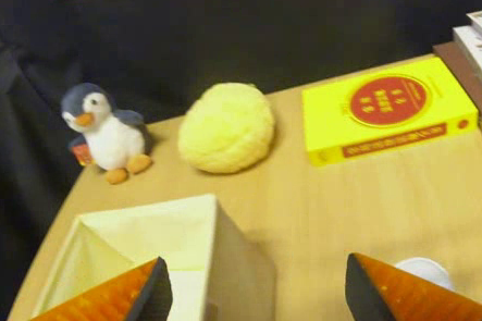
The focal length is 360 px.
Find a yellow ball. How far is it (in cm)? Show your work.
Pixel: (226, 128)
Edges: (178, 128), (275, 128)
Apparent size = 275 - 178 = 97 px
True size ≈ 15.2 cm
Depth = focal length * true size / apparent size = 360 * 15.2 / 97 = 56.4 cm
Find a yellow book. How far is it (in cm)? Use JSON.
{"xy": [385, 110], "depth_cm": 50.7}
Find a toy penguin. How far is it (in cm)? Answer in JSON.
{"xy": [107, 132], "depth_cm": 64.6}
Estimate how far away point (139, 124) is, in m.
0.691
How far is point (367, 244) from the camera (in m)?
0.375
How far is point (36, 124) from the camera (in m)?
0.961
